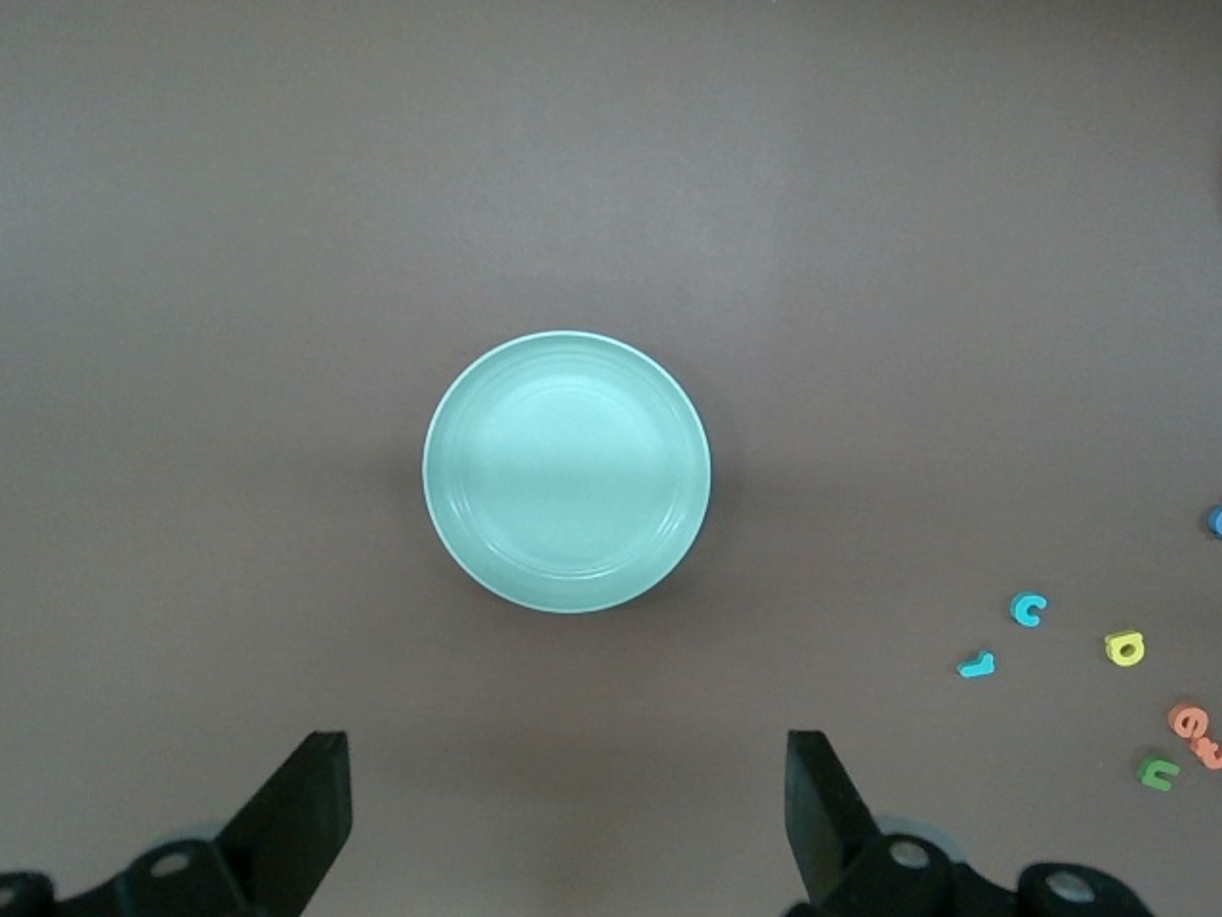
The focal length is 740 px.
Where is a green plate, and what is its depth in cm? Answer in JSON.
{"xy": [566, 447], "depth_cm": 52.8}
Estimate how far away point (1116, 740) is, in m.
0.572
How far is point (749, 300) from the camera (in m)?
0.513
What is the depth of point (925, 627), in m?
0.555
